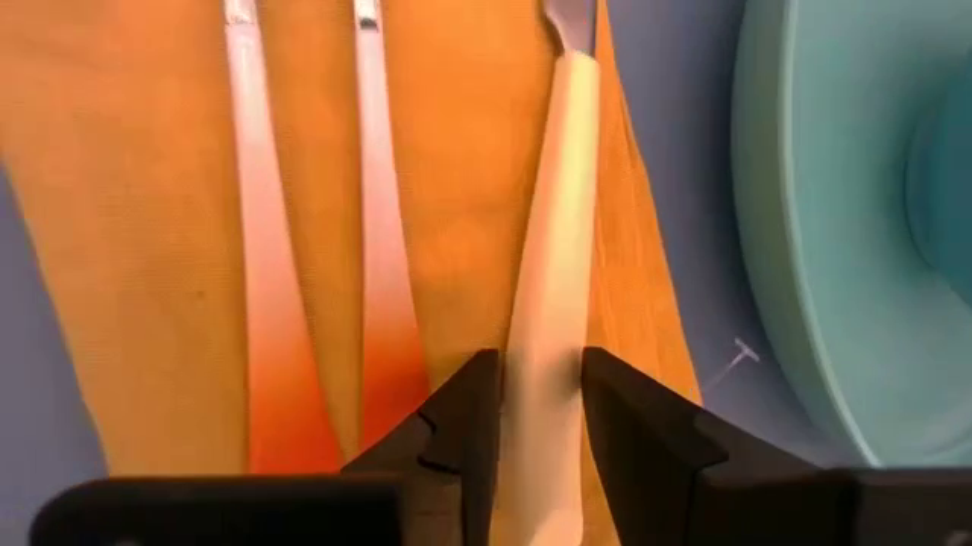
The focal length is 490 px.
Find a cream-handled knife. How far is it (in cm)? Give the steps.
Position in the image: (549, 323)
Endpoints: (520, 271), (590, 274)
Apparent size = √((590 - 520)² + (274 - 271)²) = 70 px
Real size ≈ 1.6 cm
Depth = focal length × real size / apparent size = 490 × 1.6 / 70 = 11.2 cm
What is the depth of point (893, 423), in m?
0.167
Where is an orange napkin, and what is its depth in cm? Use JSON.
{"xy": [116, 129], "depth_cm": 8.4}
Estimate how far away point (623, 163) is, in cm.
12.3
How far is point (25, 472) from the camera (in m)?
0.081
